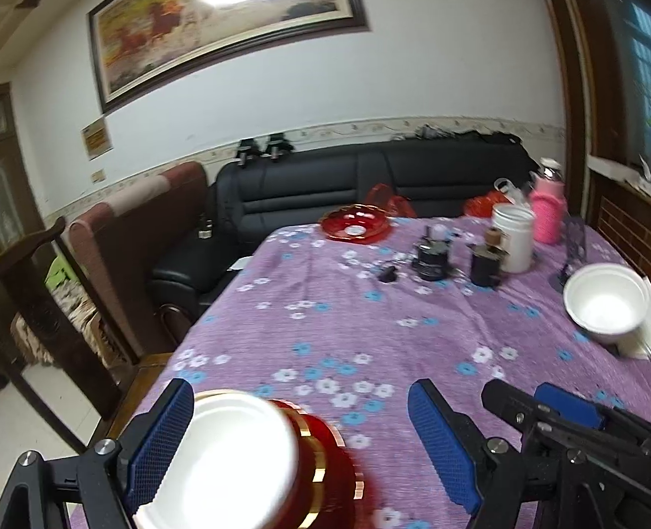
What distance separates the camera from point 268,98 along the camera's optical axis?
1607mm

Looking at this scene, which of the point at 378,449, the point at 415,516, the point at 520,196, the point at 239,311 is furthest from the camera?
the point at 520,196

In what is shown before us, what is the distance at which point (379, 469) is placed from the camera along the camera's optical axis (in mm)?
234

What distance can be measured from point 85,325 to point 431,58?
2.38 metres

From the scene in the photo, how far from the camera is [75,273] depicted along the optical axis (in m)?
0.64

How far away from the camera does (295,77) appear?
153.6 cm

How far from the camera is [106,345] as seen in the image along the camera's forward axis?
4.013 ft

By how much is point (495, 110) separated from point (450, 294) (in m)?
1.62

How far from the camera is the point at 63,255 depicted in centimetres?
60.7

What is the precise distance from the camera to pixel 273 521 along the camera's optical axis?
0.13 metres

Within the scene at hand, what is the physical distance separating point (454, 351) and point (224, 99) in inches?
73.64

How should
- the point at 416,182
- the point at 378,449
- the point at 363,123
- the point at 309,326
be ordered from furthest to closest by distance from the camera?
the point at 363,123, the point at 416,182, the point at 309,326, the point at 378,449

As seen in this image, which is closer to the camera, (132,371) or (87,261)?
(132,371)

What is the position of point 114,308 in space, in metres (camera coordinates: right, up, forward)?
(-0.948, -0.176, 1.135)

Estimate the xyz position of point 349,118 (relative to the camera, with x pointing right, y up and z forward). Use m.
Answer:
(0.149, 0.843, 1.625)

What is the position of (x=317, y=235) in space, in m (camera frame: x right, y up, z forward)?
(-0.020, 0.068, 0.725)

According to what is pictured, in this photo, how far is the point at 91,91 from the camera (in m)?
1.57

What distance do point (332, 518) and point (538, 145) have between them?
6.846ft

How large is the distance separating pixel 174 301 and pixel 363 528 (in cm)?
133.6

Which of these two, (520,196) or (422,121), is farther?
(422,121)

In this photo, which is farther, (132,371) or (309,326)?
(132,371)

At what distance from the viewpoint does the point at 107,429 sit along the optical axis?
55.9 cm

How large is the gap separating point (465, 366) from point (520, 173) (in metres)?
1.48
